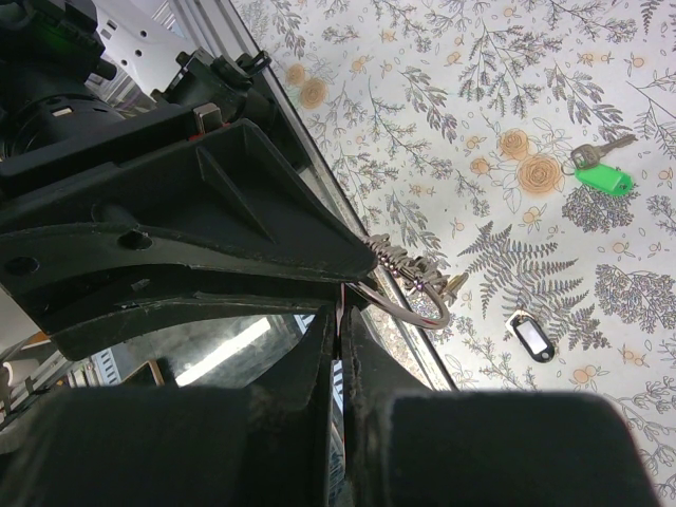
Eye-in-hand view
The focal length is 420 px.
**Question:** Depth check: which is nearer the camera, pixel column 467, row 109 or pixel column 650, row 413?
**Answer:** Pixel column 650, row 413

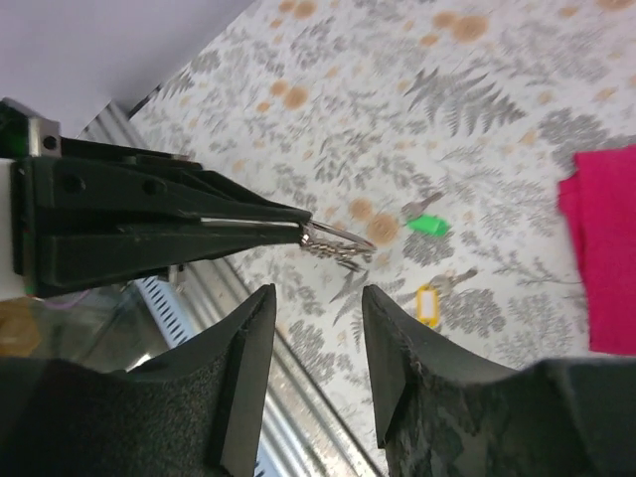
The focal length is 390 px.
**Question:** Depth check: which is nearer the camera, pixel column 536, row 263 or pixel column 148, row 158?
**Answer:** Pixel column 148, row 158

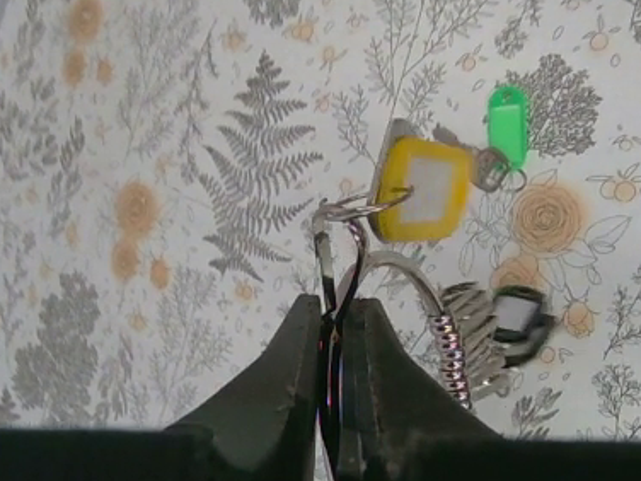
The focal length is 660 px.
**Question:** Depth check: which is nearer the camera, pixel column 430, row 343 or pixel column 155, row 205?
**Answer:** Pixel column 430, row 343

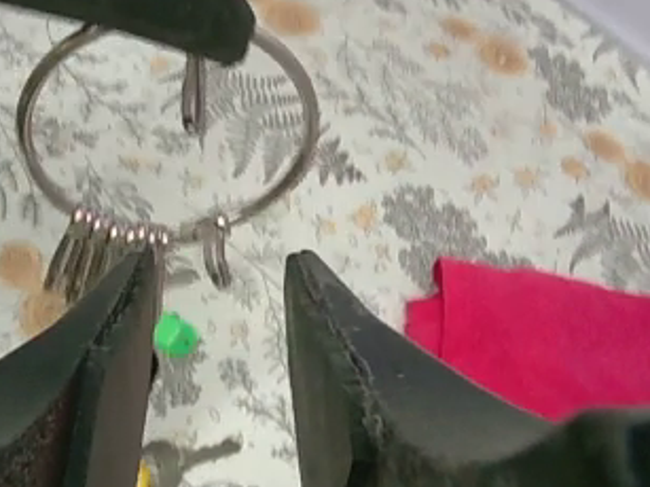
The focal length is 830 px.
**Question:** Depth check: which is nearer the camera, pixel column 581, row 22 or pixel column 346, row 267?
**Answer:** Pixel column 346, row 267

